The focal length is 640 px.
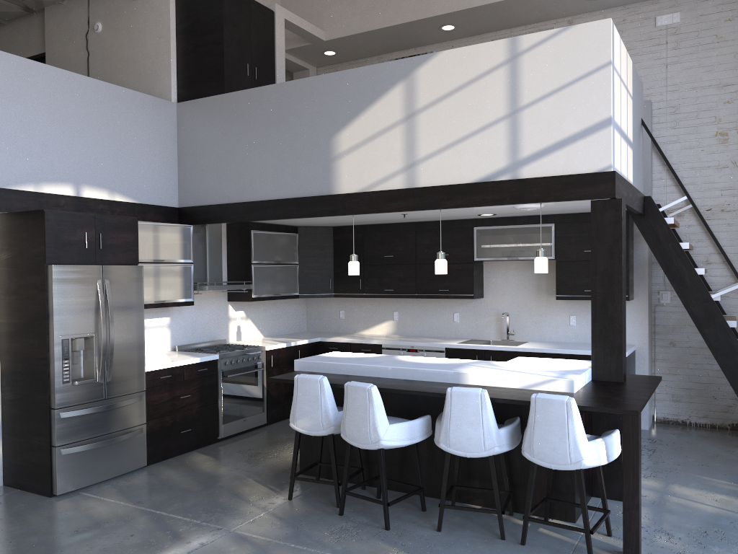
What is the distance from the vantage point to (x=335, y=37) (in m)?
7.97

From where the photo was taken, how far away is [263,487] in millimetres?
5045

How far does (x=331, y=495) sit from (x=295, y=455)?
1.41ft

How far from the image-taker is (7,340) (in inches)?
200

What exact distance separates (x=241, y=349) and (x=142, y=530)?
2.73 metres

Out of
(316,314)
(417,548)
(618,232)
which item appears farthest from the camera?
(316,314)

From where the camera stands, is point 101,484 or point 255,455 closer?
point 101,484

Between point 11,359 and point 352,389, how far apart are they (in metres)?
2.83

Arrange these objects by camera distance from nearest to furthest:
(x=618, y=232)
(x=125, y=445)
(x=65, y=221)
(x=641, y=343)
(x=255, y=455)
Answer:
(x=618, y=232), (x=65, y=221), (x=125, y=445), (x=255, y=455), (x=641, y=343)

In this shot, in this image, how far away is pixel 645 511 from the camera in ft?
14.6

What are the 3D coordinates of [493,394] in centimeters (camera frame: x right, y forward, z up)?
(82, 419, -71)

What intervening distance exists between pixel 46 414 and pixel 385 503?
269 cm

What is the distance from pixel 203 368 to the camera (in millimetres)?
6193

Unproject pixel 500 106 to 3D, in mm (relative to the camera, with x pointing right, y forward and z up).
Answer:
(1034, 5022, 1417)

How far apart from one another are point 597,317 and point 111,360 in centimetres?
382

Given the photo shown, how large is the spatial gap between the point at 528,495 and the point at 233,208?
13.0 feet

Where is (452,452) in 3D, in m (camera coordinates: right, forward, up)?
(0.54, 4.09, -1.06)

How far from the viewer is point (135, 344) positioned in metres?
5.46

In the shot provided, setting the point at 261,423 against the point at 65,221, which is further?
the point at 261,423

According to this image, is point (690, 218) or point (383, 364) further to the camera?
point (690, 218)

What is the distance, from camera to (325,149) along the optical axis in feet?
19.2

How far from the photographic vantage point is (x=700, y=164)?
22.2 feet

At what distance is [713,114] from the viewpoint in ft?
21.9
